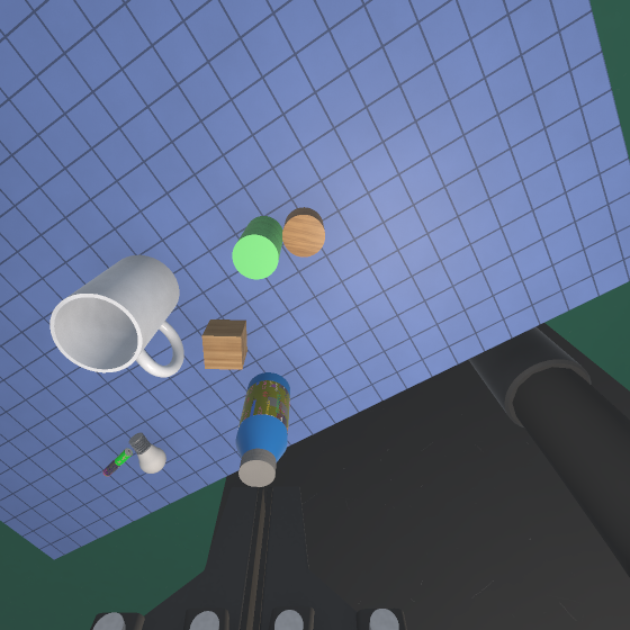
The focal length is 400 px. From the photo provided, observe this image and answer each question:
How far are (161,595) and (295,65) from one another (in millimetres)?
2443

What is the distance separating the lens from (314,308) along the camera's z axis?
39.6 cm

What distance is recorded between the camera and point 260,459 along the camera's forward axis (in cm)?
32.4

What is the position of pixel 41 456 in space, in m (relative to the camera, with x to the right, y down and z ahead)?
(-0.319, 0.164, 0.467)

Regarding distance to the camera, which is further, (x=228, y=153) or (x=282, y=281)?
(x=282, y=281)

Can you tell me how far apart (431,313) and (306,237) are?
15.4 cm

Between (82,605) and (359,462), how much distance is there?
2.114 m

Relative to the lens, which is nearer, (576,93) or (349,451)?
(576,93)

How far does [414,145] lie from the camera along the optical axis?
0.336 meters

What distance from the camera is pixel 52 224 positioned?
357 mm

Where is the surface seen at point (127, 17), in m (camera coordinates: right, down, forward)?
(-0.138, -0.219, 0.296)

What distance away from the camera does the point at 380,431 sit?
83.8 cm

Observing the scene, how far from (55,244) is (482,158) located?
384 millimetres

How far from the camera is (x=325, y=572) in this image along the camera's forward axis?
0.646 meters

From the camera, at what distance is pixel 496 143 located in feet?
1.103

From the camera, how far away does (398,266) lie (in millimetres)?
379

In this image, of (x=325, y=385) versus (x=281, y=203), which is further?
(x=325, y=385)
